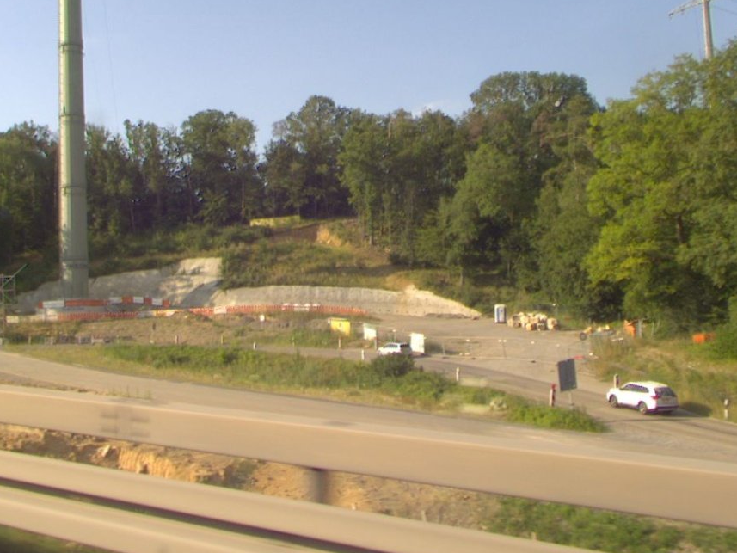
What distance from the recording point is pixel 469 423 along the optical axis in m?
46.9

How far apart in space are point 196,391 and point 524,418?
22791 mm

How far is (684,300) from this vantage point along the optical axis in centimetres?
8069

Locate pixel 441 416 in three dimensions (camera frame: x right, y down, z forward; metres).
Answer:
(4.02, 7.71, 49.15)

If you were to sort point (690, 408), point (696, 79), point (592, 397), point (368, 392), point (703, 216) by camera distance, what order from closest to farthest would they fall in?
point (690, 408) → point (592, 397) → point (368, 392) → point (703, 216) → point (696, 79)

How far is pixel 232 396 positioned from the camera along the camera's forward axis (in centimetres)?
5672

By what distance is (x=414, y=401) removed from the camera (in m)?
60.2

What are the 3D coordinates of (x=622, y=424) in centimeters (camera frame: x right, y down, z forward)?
(1355, 767, 4752)

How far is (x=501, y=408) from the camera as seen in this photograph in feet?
172

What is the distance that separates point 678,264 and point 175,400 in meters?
48.7

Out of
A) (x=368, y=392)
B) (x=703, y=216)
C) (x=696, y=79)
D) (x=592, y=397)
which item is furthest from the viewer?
(x=696, y=79)

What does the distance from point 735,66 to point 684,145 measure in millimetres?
13033

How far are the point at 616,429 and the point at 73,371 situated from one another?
1842 inches

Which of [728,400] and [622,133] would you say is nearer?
[728,400]

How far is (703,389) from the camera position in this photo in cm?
5465

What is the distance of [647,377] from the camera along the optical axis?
59.9 meters

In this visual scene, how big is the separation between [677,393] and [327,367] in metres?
36.4

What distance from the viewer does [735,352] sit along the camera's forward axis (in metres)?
62.0

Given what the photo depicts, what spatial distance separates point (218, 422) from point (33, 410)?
10.0 meters

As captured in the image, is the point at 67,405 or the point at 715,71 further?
the point at 715,71

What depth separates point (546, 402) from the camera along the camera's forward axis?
52.4 m

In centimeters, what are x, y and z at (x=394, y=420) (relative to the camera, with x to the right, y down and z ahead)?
(129, 769, 4741)

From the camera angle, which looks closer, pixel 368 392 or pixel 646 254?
pixel 368 392
